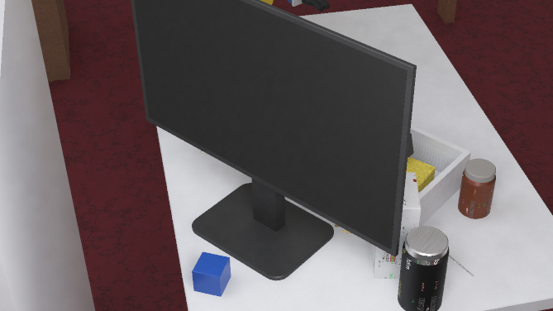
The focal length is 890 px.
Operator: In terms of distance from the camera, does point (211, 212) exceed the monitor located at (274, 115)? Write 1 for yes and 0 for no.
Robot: 1
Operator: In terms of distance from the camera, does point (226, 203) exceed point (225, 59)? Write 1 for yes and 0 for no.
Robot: 1
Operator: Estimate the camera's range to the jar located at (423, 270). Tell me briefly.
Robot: The depth is 1.38 m.
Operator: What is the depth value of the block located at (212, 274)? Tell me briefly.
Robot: Around 1.47 m.
